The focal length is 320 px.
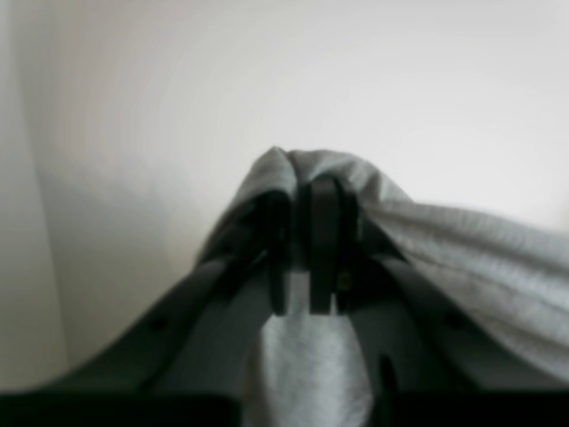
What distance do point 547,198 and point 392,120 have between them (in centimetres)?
28.2

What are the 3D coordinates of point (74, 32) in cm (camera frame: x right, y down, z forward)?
(-30.6, -26.5, 49.7)

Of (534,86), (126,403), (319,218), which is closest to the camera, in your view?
(126,403)

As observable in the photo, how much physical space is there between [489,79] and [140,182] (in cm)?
56.7

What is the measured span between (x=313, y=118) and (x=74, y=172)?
407 mm

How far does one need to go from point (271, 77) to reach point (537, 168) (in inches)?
17.09

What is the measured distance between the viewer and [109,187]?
22.24 inches

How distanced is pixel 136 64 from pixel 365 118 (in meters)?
0.354

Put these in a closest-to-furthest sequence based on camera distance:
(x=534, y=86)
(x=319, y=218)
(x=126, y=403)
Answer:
(x=126, y=403), (x=319, y=218), (x=534, y=86)

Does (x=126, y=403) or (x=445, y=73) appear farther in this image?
(x=445, y=73)

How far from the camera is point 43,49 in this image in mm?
509

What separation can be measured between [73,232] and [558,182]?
0.815m

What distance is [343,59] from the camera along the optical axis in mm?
466

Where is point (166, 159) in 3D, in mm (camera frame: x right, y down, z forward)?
(-188, -87, 538)

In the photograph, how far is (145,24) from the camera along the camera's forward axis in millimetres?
483

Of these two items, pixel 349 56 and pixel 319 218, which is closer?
pixel 319 218

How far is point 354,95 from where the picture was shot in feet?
1.566

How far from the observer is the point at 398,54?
45.5 cm

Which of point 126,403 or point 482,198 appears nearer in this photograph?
point 126,403

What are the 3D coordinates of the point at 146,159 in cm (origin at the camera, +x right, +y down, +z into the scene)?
(-22.2, -8.7, 54.2)

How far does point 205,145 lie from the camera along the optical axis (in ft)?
1.719

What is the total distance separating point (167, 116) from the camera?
1.699ft

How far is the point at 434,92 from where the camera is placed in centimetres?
46.2
